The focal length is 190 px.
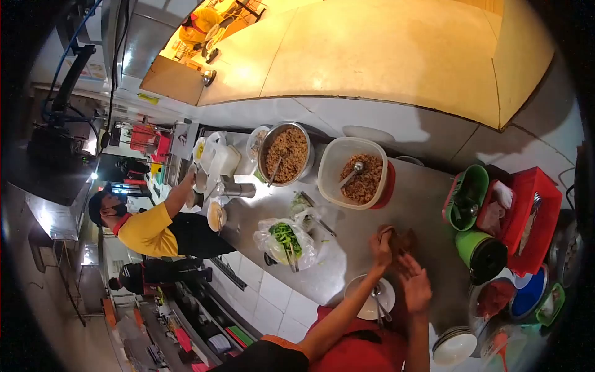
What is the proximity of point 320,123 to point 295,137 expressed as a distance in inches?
4.82

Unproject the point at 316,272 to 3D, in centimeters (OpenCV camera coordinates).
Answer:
(6.6, 31.1, 67.0)

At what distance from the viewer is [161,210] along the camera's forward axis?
2.478 ft

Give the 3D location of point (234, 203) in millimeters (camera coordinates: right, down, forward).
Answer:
(-342, 73, 980)

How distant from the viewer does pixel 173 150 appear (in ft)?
5.280

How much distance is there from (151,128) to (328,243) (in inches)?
93.34

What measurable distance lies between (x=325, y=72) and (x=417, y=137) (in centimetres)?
31.3

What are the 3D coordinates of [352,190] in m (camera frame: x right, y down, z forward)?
(0.158, 0.003, 0.546)

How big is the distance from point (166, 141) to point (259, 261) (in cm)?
200.2

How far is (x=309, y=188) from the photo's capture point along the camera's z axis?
2.405 ft

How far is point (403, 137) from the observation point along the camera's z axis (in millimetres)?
465

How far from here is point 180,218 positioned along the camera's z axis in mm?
2355

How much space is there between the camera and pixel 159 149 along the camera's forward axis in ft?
6.067

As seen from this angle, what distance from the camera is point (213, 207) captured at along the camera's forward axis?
1.009m

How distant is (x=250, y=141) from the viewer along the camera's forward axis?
32.56 inches

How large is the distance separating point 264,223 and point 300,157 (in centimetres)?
30.0

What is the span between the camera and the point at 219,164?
3.108 ft

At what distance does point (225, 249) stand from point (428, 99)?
2.702 meters
